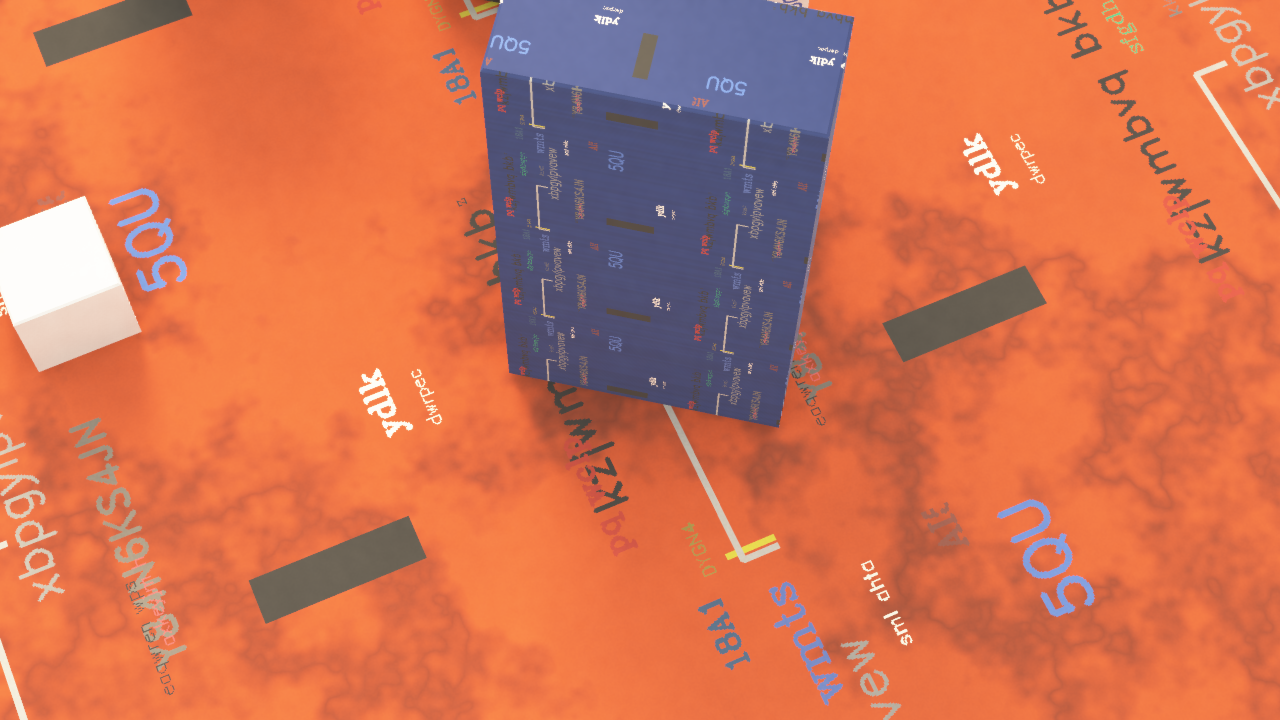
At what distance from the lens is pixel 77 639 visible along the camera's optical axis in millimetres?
693

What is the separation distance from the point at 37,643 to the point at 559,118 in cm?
25.3

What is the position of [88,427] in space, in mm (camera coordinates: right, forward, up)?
(-180, 724, -22)

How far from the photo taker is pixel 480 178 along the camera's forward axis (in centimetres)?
76.6

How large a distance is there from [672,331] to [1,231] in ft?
0.724

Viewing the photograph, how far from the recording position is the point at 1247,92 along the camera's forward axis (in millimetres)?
784

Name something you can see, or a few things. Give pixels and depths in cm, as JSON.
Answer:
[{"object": "box", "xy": [660, 191], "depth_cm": 60.3}]

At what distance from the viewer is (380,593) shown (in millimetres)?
701

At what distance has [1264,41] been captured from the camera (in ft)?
2.603

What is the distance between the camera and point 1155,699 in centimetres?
69.0

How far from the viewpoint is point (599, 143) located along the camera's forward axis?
58.7 centimetres

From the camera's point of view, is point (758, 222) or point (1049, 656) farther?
point (1049, 656)

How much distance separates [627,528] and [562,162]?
15.6cm

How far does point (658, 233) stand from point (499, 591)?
0.468ft

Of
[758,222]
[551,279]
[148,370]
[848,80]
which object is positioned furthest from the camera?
[848,80]

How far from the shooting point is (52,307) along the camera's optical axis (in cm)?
70.3

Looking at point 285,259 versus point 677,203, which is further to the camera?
point 285,259

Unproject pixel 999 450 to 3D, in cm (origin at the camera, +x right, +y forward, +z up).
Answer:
(11.7, 72.5, -3.0)
